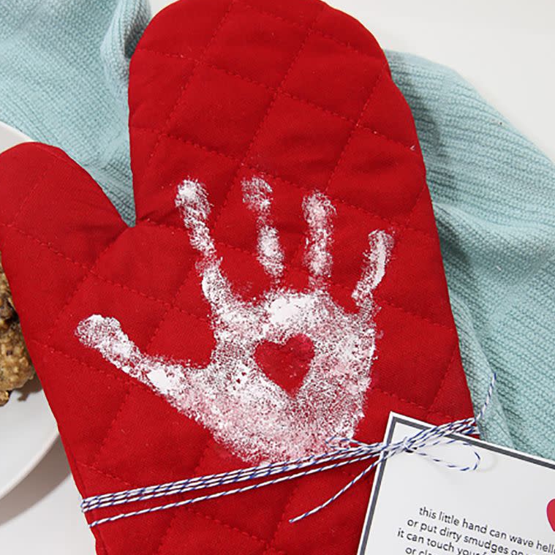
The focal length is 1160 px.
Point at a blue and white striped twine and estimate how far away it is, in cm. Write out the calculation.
Location: (293, 470)
Endpoints: (85, 511), (482, 416)
Span in pixels = sqrt((482 - 85)^2 + (511 - 416)^2) = 408 px
Actual span: about 15.3 cm
Depth = focal length * actual span / span in pixels = 1160 * 15.3 / 408 = 43.5 cm
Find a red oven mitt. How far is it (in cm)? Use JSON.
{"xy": [241, 379], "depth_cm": 44.1}
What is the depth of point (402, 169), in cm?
46.2
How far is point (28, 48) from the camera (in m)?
0.52
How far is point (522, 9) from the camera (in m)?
0.55
